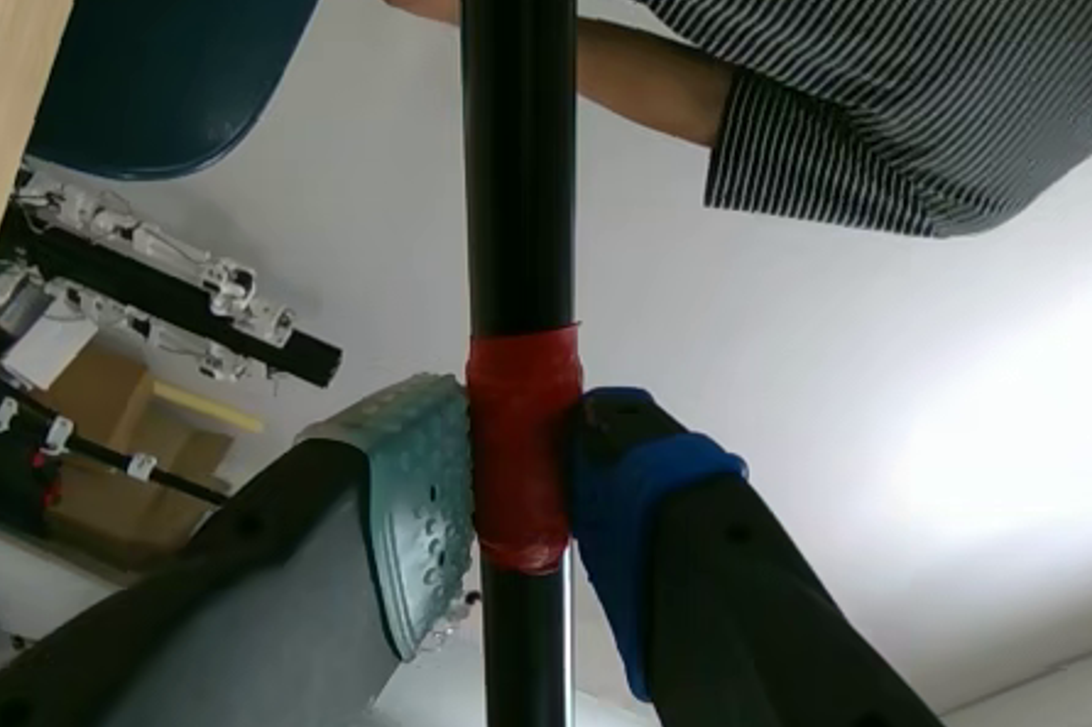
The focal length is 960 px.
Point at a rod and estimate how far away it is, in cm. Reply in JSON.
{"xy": [515, 175], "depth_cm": 11.0}
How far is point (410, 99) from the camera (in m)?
1.555
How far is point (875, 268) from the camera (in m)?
1.616
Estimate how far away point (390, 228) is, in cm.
180.6
